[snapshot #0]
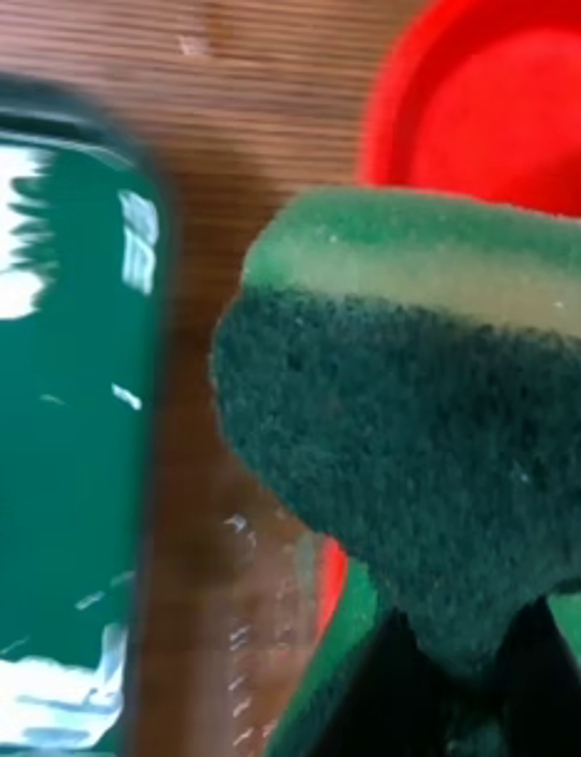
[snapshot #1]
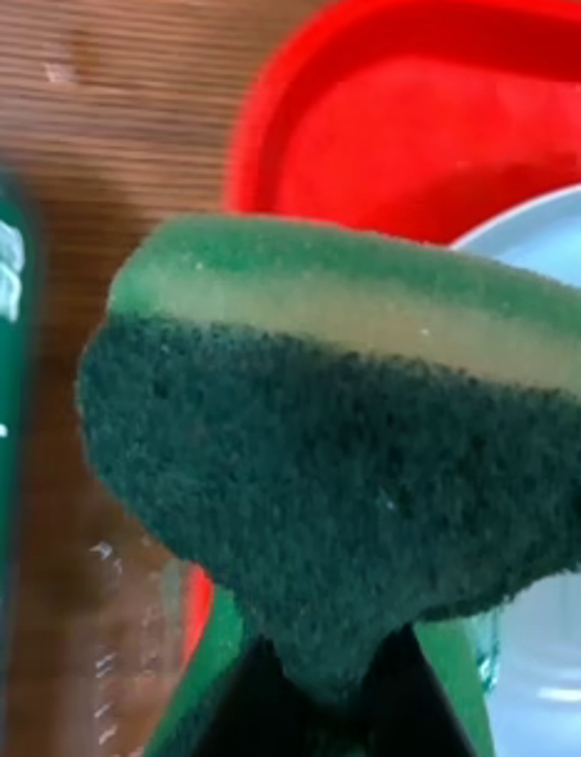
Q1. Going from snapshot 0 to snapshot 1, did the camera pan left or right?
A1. right

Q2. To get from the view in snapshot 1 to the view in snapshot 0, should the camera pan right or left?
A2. left

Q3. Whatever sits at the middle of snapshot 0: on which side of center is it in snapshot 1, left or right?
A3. left

